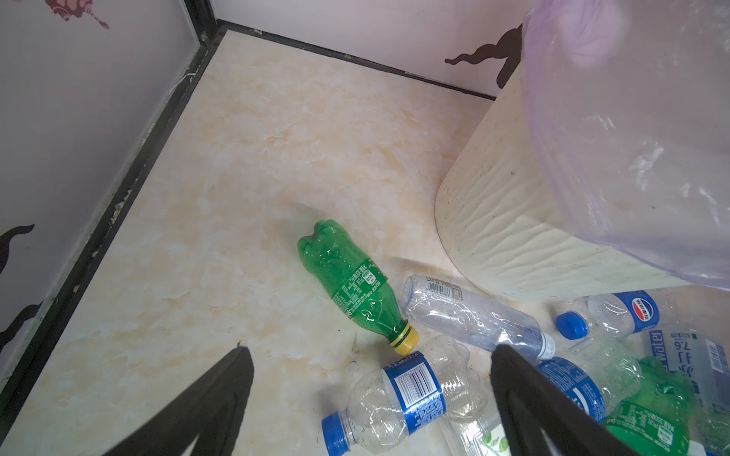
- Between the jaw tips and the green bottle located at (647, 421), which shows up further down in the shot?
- The green bottle located at (647, 421)
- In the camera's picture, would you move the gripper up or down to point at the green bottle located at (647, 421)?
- Down
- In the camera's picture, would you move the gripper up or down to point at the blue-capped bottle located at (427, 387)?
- Down
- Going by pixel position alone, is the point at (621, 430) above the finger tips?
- Nope
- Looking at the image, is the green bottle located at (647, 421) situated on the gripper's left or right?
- Right
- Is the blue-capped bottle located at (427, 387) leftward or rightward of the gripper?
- Right
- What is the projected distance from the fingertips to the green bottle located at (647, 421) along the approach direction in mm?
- 88 millimeters
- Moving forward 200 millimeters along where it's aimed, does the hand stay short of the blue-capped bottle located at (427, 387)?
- Nope
